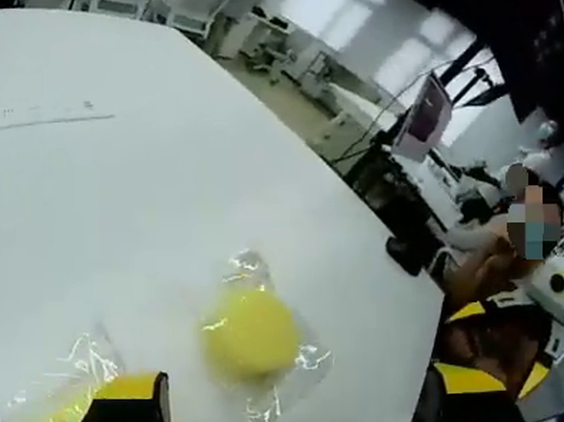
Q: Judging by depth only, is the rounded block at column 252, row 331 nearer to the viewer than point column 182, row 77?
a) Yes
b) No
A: a) Yes
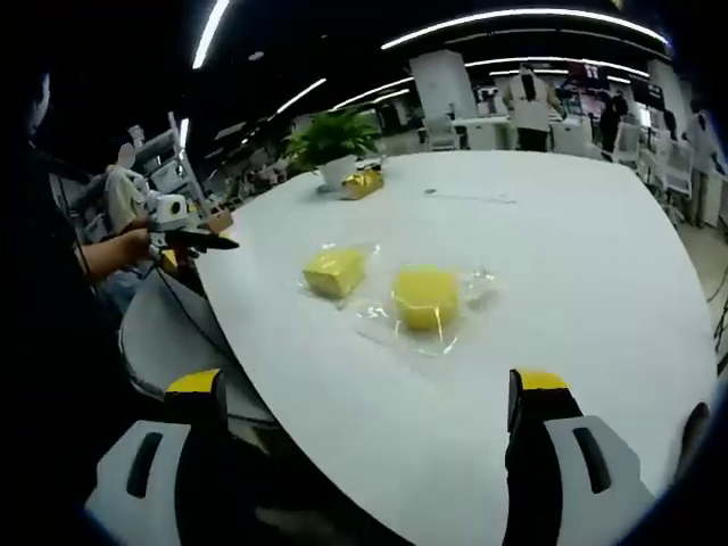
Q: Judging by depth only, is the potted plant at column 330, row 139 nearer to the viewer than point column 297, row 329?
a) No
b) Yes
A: a) No
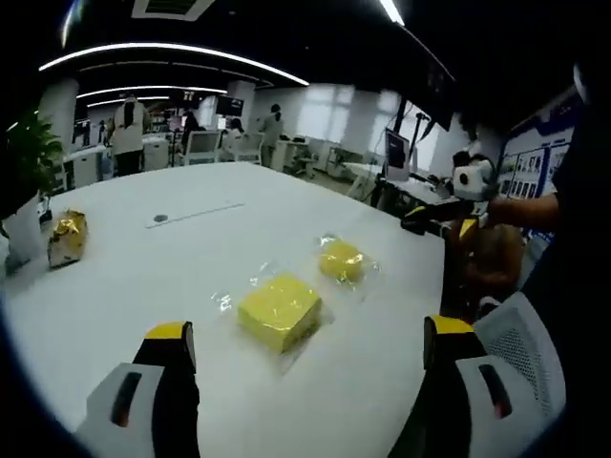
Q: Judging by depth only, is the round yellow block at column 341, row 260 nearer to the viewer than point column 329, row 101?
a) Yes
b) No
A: a) Yes
